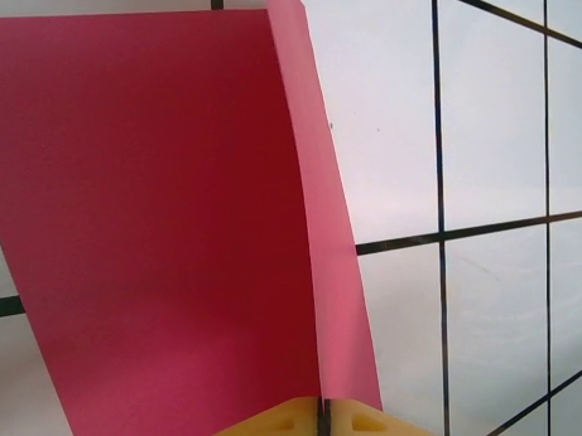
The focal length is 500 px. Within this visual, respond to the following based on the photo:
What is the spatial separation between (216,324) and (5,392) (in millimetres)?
51

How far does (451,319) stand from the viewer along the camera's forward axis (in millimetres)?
208

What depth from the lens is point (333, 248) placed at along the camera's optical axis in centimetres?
16.3

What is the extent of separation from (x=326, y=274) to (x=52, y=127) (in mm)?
89

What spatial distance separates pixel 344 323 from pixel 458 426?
9.2 cm

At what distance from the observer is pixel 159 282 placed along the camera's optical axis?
4.97 inches

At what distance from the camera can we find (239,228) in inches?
5.52

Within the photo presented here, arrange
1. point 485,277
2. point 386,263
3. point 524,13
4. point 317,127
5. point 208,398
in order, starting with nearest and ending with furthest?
point 208,398
point 317,127
point 386,263
point 485,277
point 524,13

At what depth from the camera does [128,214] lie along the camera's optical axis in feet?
0.399

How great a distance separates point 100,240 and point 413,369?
130 mm

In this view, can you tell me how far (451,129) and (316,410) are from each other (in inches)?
6.10

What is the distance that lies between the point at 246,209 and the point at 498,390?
0.169 metres

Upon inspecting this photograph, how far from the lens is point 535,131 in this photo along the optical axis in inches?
10.05

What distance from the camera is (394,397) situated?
18.5cm

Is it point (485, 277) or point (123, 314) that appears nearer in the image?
point (123, 314)

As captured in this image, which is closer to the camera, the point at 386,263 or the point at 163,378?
the point at 163,378

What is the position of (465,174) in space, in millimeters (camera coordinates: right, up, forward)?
(76, 19, 214)

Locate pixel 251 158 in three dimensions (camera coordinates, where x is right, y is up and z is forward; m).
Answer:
(-0.011, 0.017, 0.143)

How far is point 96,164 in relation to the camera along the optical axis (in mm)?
117

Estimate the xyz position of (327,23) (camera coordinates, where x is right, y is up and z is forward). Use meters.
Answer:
(0.012, 0.063, 0.163)

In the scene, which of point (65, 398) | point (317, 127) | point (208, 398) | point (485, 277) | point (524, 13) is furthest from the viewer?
point (524, 13)

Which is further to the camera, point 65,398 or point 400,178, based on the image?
point 400,178

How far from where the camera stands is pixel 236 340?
14.0 centimetres
